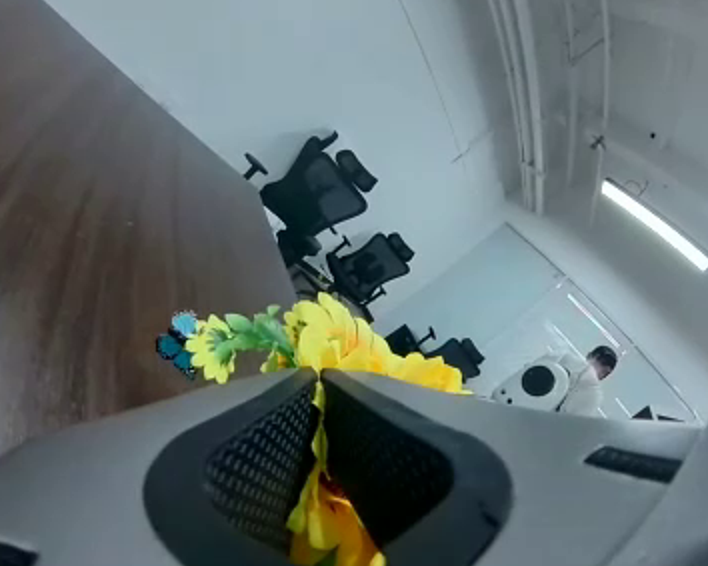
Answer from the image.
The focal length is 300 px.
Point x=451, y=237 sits 12.6 feet from the camera.
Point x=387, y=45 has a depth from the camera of 5.7 feet.
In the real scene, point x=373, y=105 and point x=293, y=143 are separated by 2.3 feet, point to point.
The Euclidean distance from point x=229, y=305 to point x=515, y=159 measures 13.0 feet.
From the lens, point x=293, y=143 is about 6.7 feet away.
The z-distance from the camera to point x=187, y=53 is 4.2 feet.
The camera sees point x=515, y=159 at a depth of 10.9 feet.
